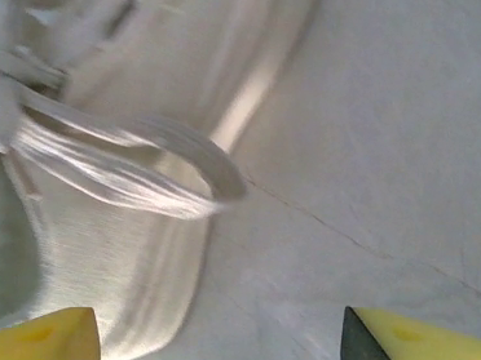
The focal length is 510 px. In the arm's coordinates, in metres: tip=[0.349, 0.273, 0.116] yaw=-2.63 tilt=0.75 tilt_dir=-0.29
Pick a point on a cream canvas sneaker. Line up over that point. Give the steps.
Cream canvas sneaker: at (148, 44)
Spot straight below the gripper: (380, 254)
Error right in the image ≈ -0.058 m
Error up in the image ≈ 0.072 m
Image right, in the arm's axes = (cos(yaw), sin(yaw)) = (cos(-2.63), sin(-2.63)) = (-0.872, -0.490)
Image up, in the arm's axes = (-sin(yaw), cos(yaw)) = (0.490, -0.872)
Move = error right × image right + error up × image up = -0.058 × (-0.872, -0.490) + 0.072 × (0.490, -0.872) = (0.086, -0.034) m
Goal = tip + move = (0.349, 0.273) + (0.086, -0.034) = (0.435, 0.239) m
Distance to move = √(0.086² + (-0.034)²) = 0.092 m
Lined up to begin with (within 0.02 m)? 0.092 ≥ 0.02, so no
